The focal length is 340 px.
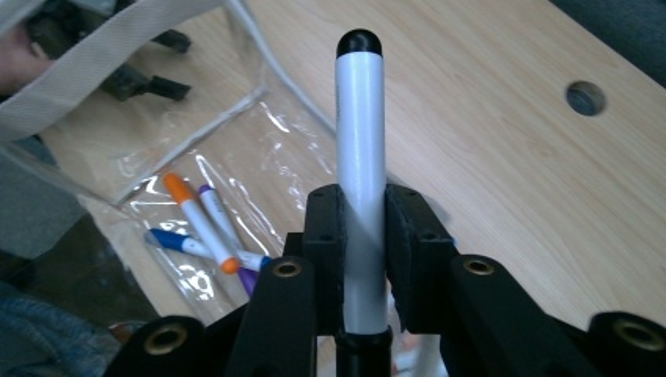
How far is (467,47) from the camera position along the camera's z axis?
0.42 metres

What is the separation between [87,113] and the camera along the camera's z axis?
38.2 cm

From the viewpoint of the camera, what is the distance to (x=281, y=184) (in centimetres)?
36.2

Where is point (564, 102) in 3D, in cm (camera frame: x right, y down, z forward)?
(27.6, -10.2, 40.3)

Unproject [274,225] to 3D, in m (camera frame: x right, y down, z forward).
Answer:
(-0.059, 0.038, 0.348)

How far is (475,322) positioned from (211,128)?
36.2 cm

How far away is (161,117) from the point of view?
0.38 metres

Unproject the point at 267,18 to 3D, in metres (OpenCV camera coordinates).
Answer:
(-0.082, -0.215, 0.430)

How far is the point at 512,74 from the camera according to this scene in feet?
1.35

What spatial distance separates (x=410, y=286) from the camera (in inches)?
3.03

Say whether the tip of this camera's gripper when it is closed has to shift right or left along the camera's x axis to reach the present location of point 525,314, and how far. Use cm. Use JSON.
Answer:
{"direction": "right", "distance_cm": 2.4}

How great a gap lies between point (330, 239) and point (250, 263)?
0.25m

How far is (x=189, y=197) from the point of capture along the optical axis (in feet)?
1.09

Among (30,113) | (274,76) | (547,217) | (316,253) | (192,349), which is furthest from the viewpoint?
(274,76)

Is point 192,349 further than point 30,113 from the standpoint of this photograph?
No

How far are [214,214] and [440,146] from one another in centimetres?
25.1

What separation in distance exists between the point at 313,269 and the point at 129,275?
13.54 inches

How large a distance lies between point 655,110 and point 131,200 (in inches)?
23.72

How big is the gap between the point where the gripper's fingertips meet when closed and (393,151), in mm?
276

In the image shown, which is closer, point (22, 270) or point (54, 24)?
point (54, 24)

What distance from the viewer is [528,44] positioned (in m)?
0.43

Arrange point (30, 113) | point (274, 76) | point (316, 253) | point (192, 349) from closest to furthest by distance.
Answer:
point (192, 349)
point (316, 253)
point (30, 113)
point (274, 76)

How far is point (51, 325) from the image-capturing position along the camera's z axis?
1.151 ft

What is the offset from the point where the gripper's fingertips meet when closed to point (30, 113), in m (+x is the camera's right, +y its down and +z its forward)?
(-0.189, -0.051, 0.090)

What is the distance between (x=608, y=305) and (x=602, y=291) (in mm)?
14

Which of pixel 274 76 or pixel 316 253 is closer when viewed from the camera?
pixel 316 253

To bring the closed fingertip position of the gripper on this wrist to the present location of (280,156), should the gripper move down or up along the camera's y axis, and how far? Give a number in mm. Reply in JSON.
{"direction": "up", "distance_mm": 41}
